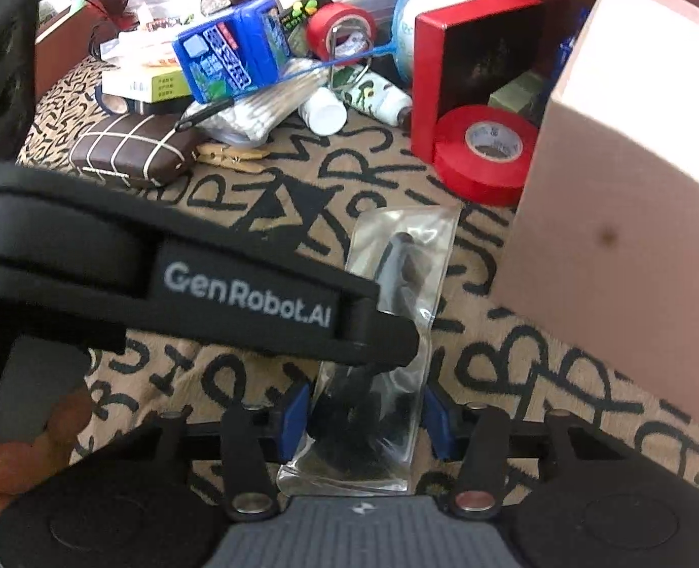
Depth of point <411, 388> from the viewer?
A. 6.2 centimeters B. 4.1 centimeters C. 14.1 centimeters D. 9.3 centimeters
C
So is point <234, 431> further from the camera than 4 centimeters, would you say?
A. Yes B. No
A
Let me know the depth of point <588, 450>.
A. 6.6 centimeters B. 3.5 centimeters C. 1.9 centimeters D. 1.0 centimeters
A
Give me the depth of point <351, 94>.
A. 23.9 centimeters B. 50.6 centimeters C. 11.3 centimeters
A
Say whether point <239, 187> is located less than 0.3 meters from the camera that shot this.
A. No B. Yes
B
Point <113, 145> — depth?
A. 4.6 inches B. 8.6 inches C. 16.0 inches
B
